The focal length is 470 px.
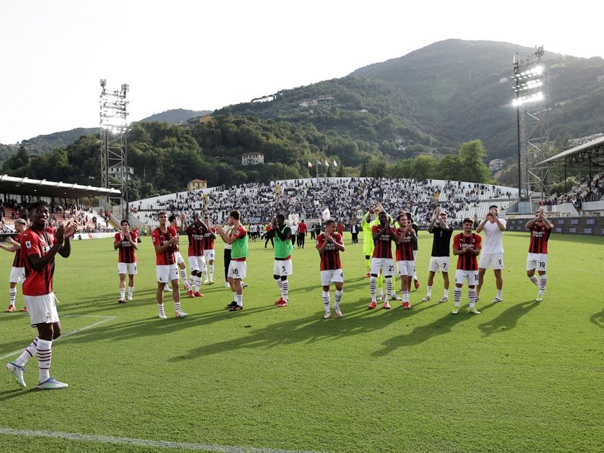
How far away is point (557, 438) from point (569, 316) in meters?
5.58

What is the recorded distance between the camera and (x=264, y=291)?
12497mm

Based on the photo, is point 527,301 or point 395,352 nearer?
point 395,352

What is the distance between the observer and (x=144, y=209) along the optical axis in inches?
2984

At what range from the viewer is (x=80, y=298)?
11759 mm

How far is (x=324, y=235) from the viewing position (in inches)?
356

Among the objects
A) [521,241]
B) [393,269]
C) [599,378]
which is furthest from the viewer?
[521,241]

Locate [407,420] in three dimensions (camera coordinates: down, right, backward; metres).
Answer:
(1.84, 1.00, -4.45)

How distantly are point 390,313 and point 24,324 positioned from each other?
7.23 m

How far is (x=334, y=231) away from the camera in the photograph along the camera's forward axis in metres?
9.17

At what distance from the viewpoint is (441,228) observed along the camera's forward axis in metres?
10.7

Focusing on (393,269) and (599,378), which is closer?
(599,378)

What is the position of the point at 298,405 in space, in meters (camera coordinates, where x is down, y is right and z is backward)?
(1.85, -0.04, -4.81)

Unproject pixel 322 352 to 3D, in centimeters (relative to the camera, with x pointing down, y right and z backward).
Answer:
(182, 29, -672)

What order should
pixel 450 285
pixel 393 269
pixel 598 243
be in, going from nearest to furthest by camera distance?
pixel 393 269 → pixel 450 285 → pixel 598 243

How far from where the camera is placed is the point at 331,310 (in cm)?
981

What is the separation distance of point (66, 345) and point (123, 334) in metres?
0.94

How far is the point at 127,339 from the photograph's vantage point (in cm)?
751

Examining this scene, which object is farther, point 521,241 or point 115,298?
point 521,241

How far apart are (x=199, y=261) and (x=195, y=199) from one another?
66.2 metres

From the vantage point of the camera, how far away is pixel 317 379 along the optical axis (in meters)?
5.59

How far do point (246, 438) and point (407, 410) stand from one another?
1643mm

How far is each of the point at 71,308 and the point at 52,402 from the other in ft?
19.7
